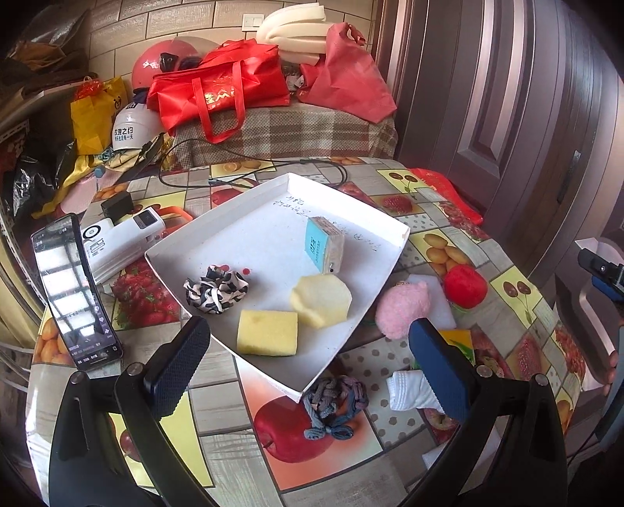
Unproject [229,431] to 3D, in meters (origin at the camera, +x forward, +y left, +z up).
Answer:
(0.167, 0.073, -0.161)

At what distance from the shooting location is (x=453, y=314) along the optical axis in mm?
291

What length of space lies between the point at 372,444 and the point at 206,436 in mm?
154

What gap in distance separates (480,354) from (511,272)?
0.800 ft

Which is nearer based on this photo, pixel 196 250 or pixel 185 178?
pixel 196 250

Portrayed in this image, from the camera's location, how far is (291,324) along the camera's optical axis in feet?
0.750

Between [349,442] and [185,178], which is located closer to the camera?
[349,442]

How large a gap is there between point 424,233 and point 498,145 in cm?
52.7

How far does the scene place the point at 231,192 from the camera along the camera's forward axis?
0.461 m

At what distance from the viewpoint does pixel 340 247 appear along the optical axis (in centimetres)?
27.6

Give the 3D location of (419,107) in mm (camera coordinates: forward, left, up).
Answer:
(678, -394, 529)

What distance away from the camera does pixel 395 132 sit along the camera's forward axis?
2.382 feet

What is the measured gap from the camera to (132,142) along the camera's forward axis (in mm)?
549

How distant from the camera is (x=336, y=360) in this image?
0.236 meters

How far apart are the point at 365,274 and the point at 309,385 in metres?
0.187

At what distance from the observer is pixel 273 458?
155mm

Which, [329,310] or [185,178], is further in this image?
[185,178]
